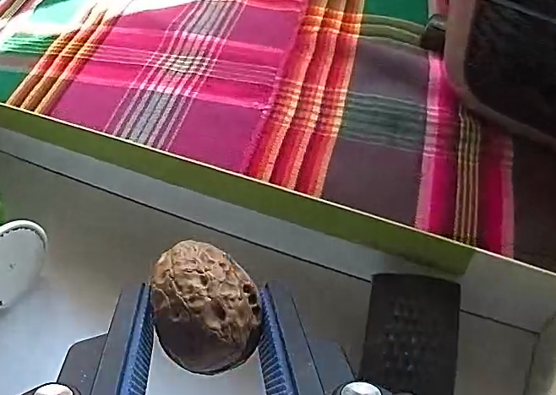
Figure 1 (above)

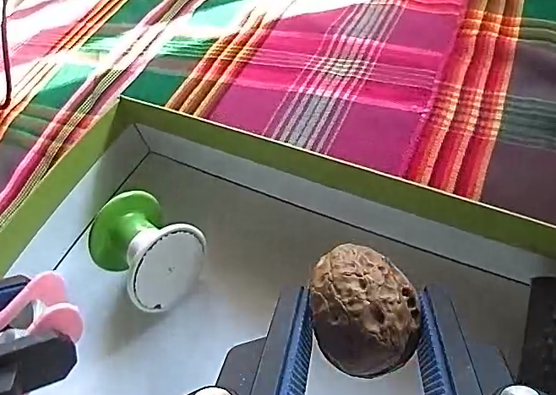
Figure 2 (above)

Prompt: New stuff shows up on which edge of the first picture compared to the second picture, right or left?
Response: right

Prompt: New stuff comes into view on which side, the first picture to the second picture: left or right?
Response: left

